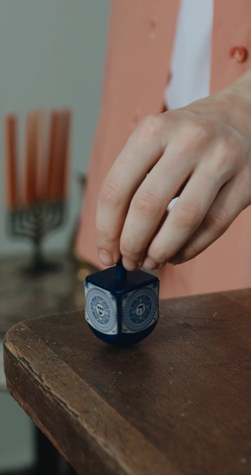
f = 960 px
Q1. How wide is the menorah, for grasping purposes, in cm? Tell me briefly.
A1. Maybe 6.7 centimetres.

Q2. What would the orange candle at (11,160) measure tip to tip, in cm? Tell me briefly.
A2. I'd guess 10.6 centimetres.

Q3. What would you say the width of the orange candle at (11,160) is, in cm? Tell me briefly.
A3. Approximately 1.1 centimetres.

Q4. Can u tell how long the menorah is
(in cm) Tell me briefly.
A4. It comes to about 18.5 centimetres.

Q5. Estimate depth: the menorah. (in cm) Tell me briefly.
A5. About 108.2 centimetres from the camera.

